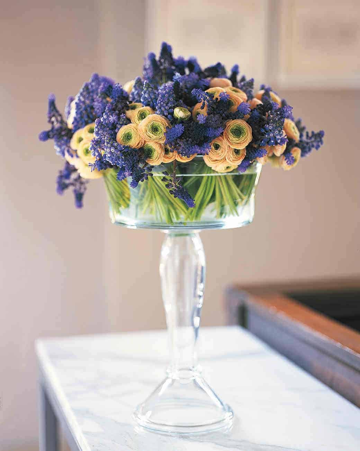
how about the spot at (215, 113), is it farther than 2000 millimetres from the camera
No
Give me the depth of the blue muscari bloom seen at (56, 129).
1135 millimetres
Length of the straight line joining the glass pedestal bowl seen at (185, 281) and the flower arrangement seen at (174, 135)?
204 millimetres
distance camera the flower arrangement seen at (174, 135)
1003 millimetres
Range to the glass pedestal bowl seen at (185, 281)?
1122 millimetres
